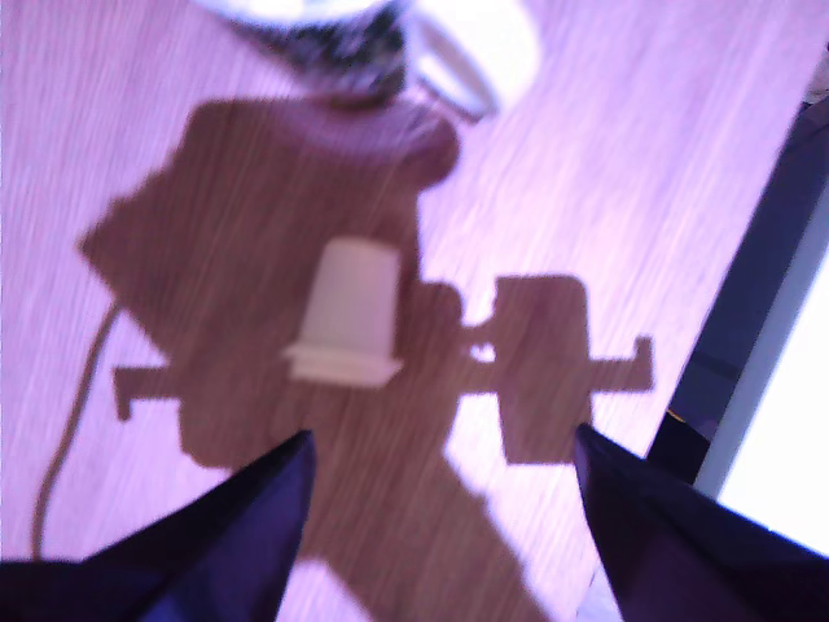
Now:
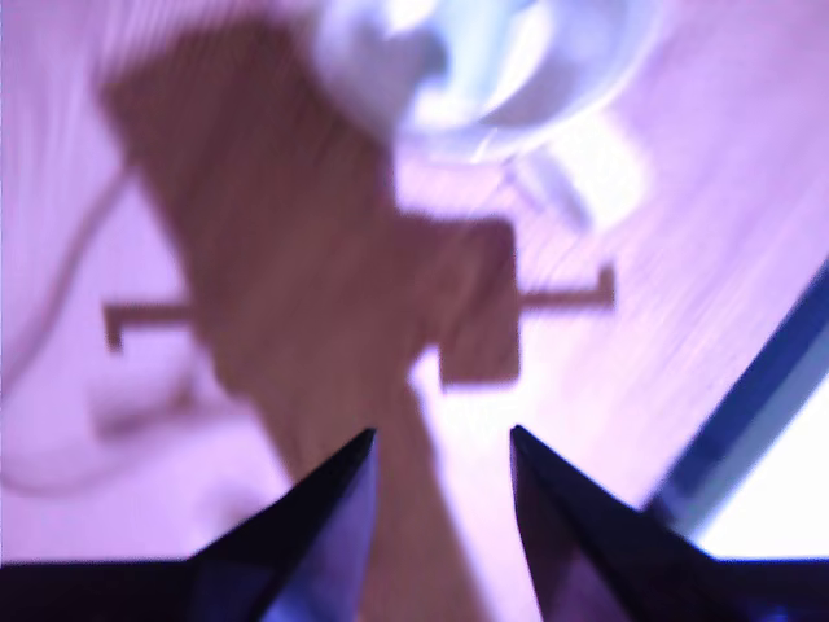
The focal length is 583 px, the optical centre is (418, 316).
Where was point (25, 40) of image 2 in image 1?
out of view
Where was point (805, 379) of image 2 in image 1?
[806, 250]
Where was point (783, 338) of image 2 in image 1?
[770, 210]
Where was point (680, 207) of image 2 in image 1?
[620, 92]
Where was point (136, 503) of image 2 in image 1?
[114, 524]
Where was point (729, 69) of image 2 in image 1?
out of view
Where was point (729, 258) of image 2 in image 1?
[688, 135]
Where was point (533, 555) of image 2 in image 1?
on the gripper
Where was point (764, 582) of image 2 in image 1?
on the gripper
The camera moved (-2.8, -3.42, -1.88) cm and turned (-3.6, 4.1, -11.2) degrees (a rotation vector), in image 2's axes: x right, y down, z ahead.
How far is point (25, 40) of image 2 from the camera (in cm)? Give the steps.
Same point in image 1: out of view, so can't triangulate
Depth by eye ~ 20.9 cm
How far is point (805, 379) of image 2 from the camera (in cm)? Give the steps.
Same point in image 1: (806, 250)
Lens distortion: small
With the camera's turn undone = (806, 250) rotated by (3.6, -4.1, 11.2) degrees = (759, 287)
Disparity in y = 287 - 379 = -92 px
Pixels from centre = 287 - 316 = -29 px
Depth = (focal length * move down - pixels from centre * move ahead) / disparity = (583 * (-3.42) - (-29) * (-1.88)) / (-92) = (-1993.86 - 54.52) / (-92) = -2048.38 / (-92) = 22.3 cm
